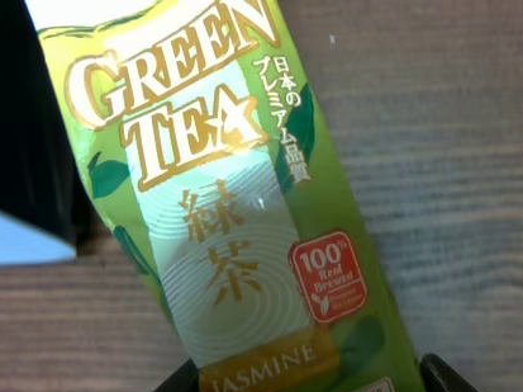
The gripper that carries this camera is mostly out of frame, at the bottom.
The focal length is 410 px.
What planar move lines the claw up with the green packet near (210, 169), no forward motion in cm? Roughly is fine. Left by 2 cm, up by 5 cm.
